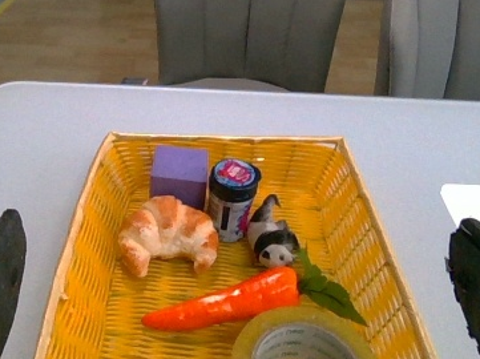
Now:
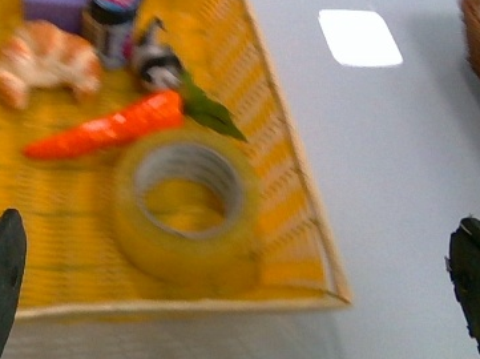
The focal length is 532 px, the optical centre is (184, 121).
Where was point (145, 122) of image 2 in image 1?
[262, 299]
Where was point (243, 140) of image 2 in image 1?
[364, 324]
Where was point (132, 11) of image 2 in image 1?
[249, 188]
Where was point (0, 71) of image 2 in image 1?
[127, 240]
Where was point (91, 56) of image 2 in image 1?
[210, 230]
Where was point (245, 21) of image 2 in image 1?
[361, 200]
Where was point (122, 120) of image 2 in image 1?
[239, 295]
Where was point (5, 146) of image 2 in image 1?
[127, 314]
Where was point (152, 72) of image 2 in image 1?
[269, 249]
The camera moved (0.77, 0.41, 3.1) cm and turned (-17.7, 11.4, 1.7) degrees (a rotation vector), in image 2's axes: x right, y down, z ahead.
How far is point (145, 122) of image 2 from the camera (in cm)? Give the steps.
Same point in image 1: (262, 299)
Lens distortion: small
With the camera's turn undone = (262, 299) rotated by (17.7, -11.4, -1.7) degrees = (156, 126)
Parallax in x = 156 - 145 = 11 px
Pixels from centre = 156 - 184 = -28 px
Depth = (focal length * move right - pixels from centre * move ahead) / parallax = (532 * 0.77 - (-28) * 3.1) / 11 = (409.64 - (-86.8)) / 11 = 496.44 / 11 = 45.1 cm
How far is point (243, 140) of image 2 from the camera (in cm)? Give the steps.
Same point in image 1: (364, 324)
Lens distortion: small
With the camera's turn undone = (364, 324) rotated by (17.7, -11.4, -1.7) degrees = (247, 142)
Parallax in x = 247 - 243 = 4 px, too small to triangulate
Estimated depth ~ 46.2 cm
